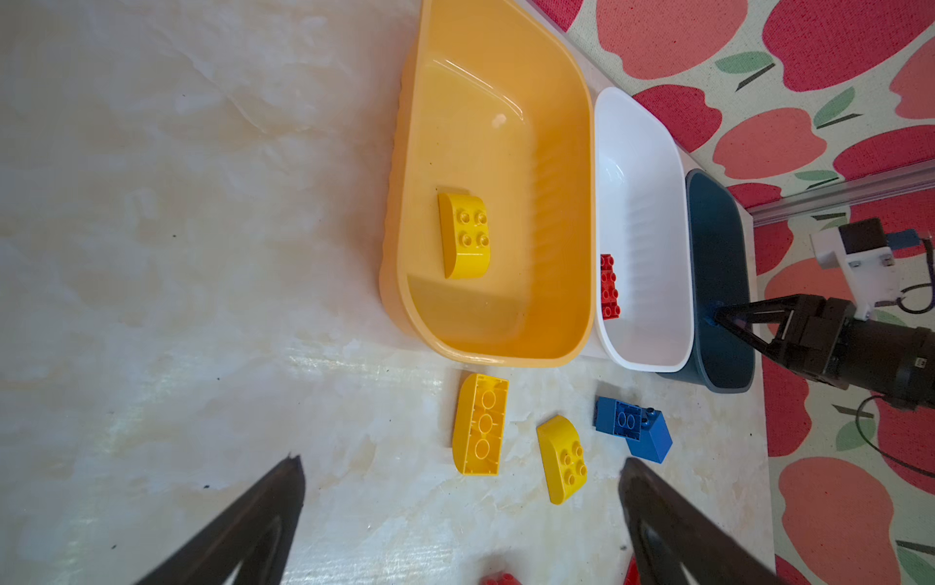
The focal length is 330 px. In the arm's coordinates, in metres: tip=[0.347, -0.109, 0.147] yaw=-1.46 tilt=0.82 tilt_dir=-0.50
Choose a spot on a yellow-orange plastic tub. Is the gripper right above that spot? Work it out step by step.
Yellow-orange plastic tub: at (495, 120)
Where the gripper would land: (342, 407)
Offset right in the image: about 0.119 m
Offset up in the image: about 0.228 m
Image right, in the arm's axes = (cos(yaw), sin(yaw)) = (cos(-1.46), sin(-1.46)) = (0.111, -0.994)
Image up, in the arm's axes = (-sin(yaw), cos(yaw)) = (0.994, 0.111)
Move = offset right * image right + offset up * image up = 0.119 * (0.111, -0.994) + 0.228 * (0.994, 0.111) = (0.240, -0.093) m
Target = tip + move = (0.347, -0.109) + (0.240, -0.093) = (0.587, -0.202) m
Length of the move = sqrt(0.240^2 + (-0.093)^2) = 0.257 m
Lined up (within 0.02 m)? 0.257 >= 0.02, so no
